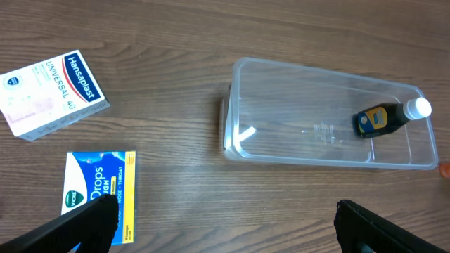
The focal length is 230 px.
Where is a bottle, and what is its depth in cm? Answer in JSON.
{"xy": [382, 119], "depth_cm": 37.3}
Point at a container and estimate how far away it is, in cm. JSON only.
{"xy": [291, 104], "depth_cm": 41.1}
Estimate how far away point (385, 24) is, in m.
0.535
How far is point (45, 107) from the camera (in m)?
0.279
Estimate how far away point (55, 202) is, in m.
0.286
